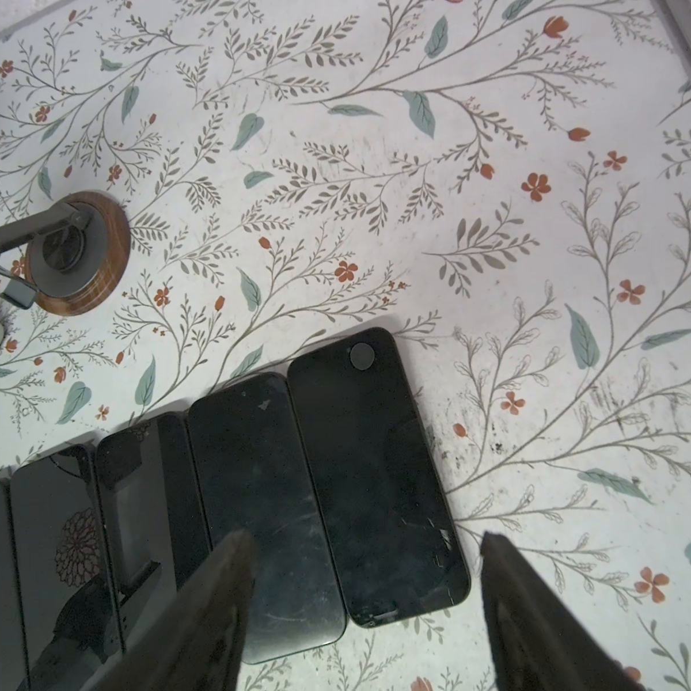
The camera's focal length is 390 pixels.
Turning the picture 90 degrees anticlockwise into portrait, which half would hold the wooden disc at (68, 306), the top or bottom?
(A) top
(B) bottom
B

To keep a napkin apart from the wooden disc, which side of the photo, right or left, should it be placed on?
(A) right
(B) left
A

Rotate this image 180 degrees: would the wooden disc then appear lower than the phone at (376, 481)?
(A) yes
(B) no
A

